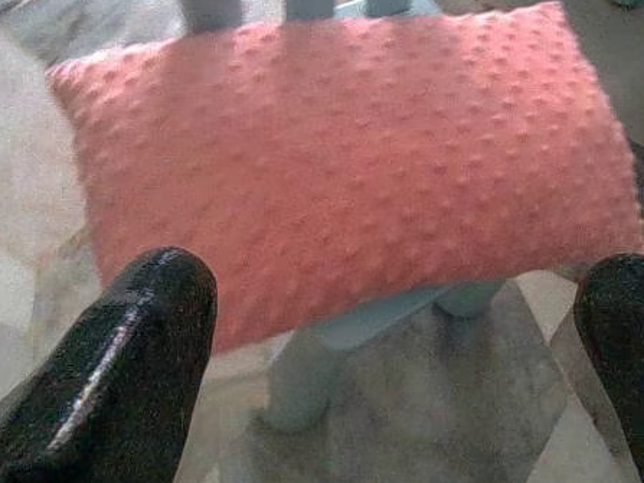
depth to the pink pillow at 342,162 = 37.8 cm.
